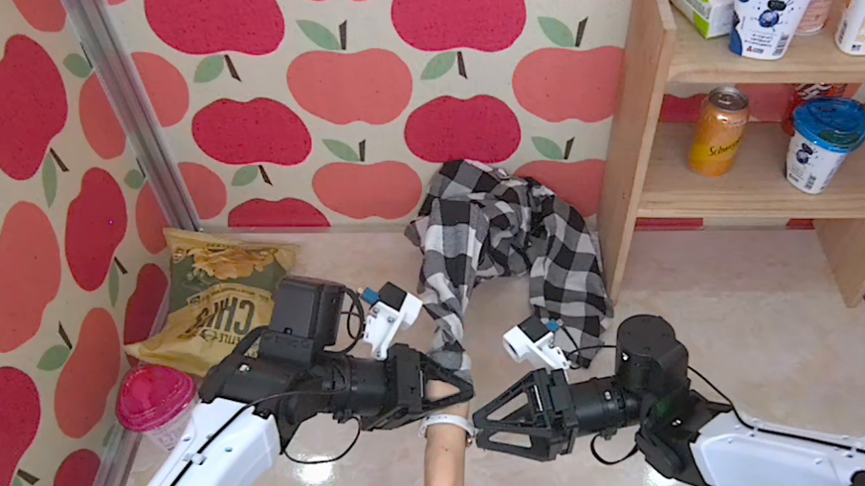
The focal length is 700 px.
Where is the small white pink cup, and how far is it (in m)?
(813, 16), 0.834 m
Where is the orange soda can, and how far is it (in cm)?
(717, 135), 94.2 cm
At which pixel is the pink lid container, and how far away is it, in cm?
(148, 395), 90.7 cm
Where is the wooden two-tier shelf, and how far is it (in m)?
(810, 132), 0.918 m
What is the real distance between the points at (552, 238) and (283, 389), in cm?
65.8
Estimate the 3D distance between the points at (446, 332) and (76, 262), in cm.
53.0
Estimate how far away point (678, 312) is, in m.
1.13
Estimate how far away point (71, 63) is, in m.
0.93
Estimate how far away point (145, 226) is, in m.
1.11
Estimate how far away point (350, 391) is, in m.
0.67
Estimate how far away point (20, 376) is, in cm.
83.6
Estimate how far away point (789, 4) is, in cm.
75.3
